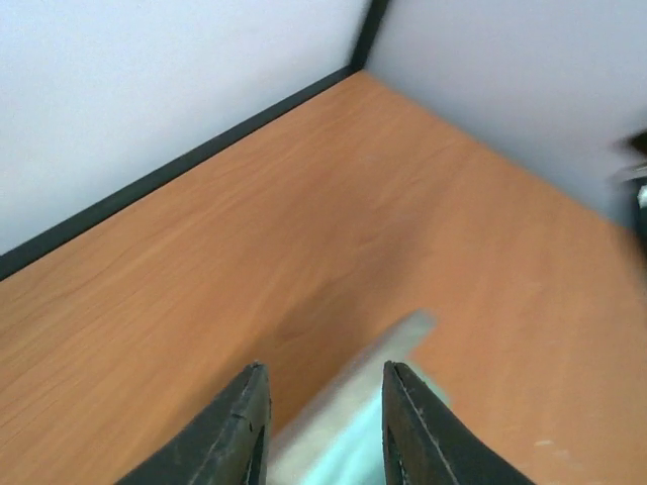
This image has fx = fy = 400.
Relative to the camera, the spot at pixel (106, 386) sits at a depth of 0.275 metres.
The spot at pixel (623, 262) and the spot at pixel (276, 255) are 0.499 metres apart.
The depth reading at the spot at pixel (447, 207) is 0.514 metres.
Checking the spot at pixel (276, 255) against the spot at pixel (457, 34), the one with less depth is the spot at pixel (276, 255).
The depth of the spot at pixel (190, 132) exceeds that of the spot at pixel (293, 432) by 0.231 metres.
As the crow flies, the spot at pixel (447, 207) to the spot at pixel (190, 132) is 0.329 metres.
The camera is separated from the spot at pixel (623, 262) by 0.553 metres.
